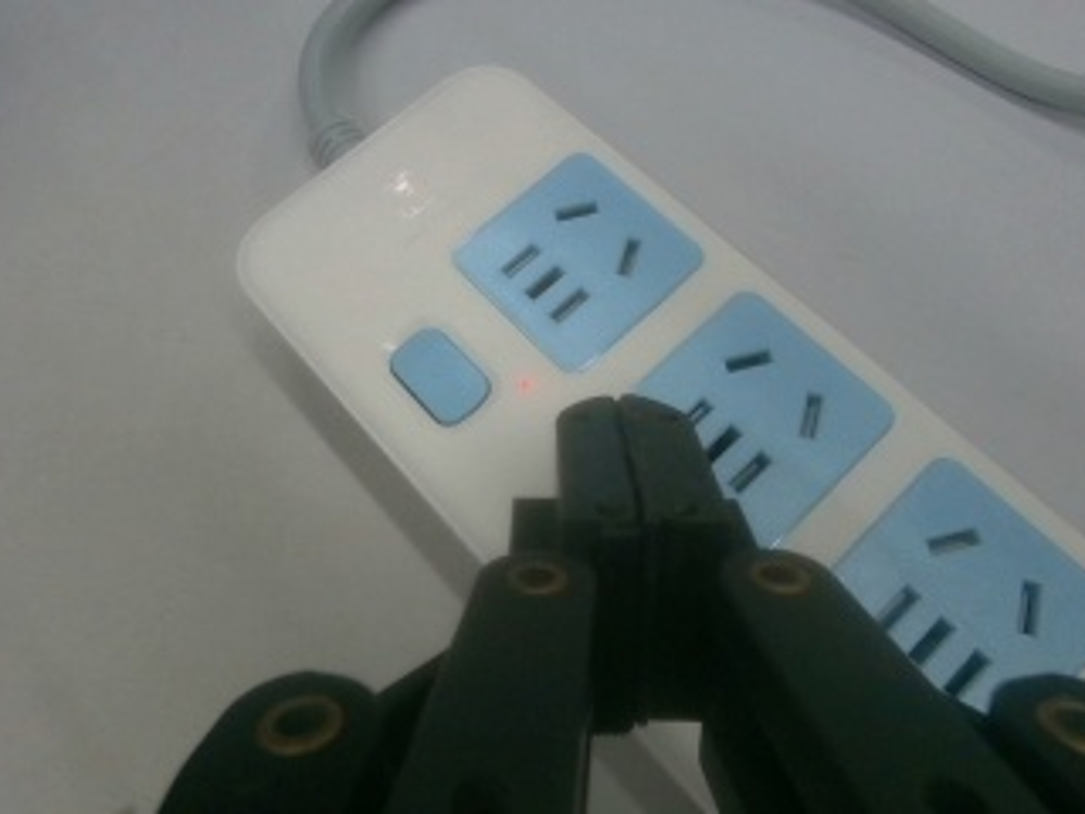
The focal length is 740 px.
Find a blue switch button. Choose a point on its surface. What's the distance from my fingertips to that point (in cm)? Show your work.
Where the fingertips would meet: pixel (609, 449), depth ≈ 11.2 cm
Blue switch button: pixel (442, 374), depth ≈ 12.7 cm
Ahead = object depth - fingertip depth = 12.7 - 11.2 = 1.5 cm
Right of the fingertips ≈ -2.8 cm
Down from the fingertips ≈ -1.2 cm
Total distance = √(ahead² + right² + down²) = √(1.5² + (-2.8)² + (-1.2)²) = 3.4 cm
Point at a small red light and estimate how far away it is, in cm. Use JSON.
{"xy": [530, 381], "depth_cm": 12.5}
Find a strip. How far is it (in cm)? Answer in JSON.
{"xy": [425, 218], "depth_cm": 13.8}
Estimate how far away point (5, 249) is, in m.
0.177
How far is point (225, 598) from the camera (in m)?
0.146
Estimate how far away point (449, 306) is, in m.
0.131
